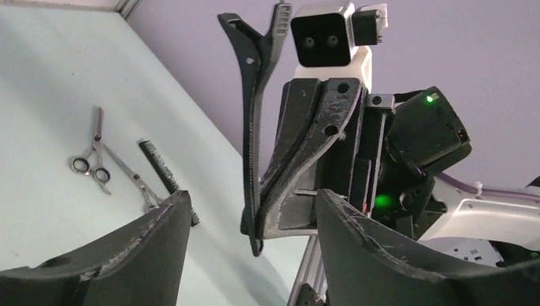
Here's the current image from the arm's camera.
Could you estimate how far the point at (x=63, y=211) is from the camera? 40.7 centimeters.
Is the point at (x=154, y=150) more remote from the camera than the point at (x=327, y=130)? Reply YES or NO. YES.
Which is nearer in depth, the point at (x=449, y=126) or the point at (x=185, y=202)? The point at (x=185, y=202).
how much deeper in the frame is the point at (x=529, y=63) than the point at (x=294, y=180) 46.8 centimeters.
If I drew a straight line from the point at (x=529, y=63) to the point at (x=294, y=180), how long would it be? 69.1 centimeters.
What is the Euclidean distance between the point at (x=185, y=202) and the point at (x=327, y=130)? 11.2 centimeters.
